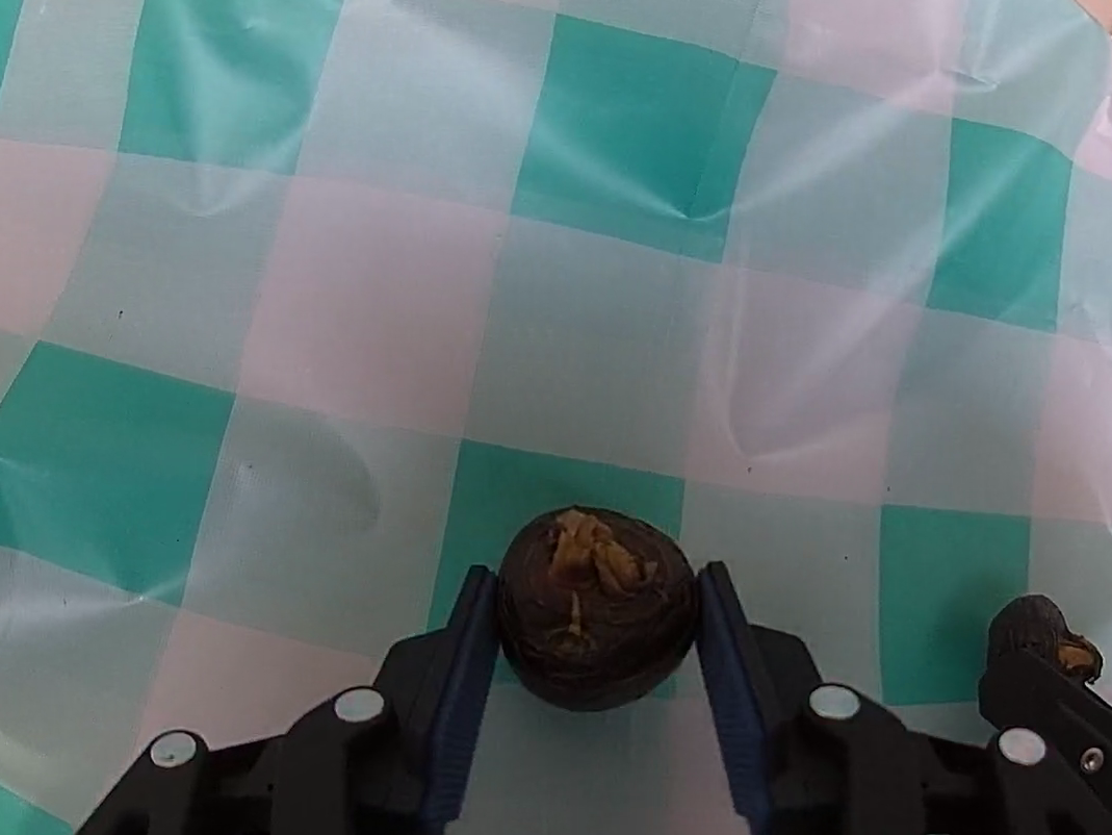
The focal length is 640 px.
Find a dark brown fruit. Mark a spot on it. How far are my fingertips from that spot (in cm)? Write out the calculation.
Where the fingertips would meet: at (600, 593), depth ≈ 13.1 cm
Dark brown fruit: at (594, 589), depth ≈ 11.0 cm
Ahead = object depth - fingertip depth = 11.0 - 13.1 = -2.1 cm
Right of the fingertips ≈ -0.1 cm
Down from the fingertips ≈ -0.6 cm
Distance = √(ahead² + right² + down²) = √((-2.1)² + (-0.1)² + (-0.6)²) = 2.2 cm
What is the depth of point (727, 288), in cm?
16.2
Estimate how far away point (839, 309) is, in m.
0.16
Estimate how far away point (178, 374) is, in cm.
12.7
